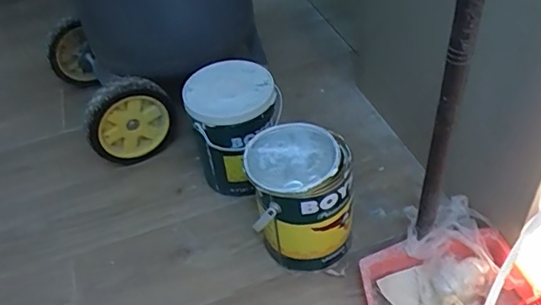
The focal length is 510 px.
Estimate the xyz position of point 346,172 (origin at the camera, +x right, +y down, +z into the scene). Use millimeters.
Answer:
(119, 32, 796)

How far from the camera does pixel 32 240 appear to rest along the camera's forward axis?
1.032 metres

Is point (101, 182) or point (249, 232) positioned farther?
point (101, 182)

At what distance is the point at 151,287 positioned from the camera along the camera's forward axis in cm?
91.9

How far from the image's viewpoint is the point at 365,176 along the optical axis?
1060mm

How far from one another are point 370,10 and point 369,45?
94 mm

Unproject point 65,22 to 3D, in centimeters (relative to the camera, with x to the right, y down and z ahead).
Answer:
(-52.8, -33.5, 130.0)

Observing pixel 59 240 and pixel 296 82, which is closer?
pixel 59 240

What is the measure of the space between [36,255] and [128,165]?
0.890ft

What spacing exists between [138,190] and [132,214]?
0.242 feet

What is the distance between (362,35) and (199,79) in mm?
451

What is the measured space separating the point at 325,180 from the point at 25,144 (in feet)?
2.725

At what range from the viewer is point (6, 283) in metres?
0.960

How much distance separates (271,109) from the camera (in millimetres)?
933

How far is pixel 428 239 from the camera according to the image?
32.98 inches

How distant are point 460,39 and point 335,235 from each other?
1.320ft

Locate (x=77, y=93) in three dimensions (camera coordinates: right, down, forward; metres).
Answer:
(-0.503, -0.153, 1.319)

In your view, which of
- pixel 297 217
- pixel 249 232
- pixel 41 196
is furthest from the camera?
pixel 41 196

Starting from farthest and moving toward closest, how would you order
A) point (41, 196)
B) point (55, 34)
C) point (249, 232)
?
point (55, 34)
point (41, 196)
point (249, 232)

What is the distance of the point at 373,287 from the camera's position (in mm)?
848

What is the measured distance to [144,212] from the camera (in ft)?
3.443

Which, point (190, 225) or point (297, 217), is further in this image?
point (190, 225)

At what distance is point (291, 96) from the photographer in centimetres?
127.6
